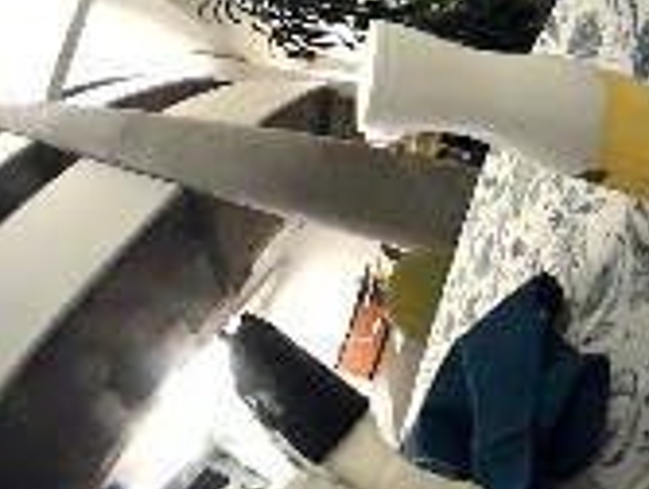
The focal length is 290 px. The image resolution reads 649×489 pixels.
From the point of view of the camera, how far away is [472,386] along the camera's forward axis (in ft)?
0.790

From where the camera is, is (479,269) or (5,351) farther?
(5,351)

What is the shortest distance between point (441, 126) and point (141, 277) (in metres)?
2.258

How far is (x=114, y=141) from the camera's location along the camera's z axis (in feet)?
6.773

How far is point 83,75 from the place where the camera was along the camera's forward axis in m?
3.034

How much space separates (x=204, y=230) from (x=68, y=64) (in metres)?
3.245

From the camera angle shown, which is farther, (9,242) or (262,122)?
(262,122)

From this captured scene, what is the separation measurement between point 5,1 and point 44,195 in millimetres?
3035

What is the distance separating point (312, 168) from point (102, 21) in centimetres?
447.9

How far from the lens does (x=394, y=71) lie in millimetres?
97

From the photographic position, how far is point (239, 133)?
1888mm

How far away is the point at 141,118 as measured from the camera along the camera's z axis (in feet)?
6.574

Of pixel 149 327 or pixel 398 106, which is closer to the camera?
pixel 398 106

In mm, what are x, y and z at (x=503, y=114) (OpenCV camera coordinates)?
(66, -41, 95)

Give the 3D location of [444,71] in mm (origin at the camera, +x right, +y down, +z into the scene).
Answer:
(47, -58, 95)

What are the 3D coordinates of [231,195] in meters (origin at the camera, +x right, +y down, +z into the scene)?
(-0.640, -0.326, 1.990)

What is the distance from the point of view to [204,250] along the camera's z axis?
8.325ft

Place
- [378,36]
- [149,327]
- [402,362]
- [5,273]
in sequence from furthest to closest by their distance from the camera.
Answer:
[402,362]
[149,327]
[5,273]
[378,36]

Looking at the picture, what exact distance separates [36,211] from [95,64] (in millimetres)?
3169

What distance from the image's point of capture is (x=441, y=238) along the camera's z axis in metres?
1.728

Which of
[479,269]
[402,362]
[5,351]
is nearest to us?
[479,269]

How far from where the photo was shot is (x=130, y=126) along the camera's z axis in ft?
6.650

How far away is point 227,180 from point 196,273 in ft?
3.531
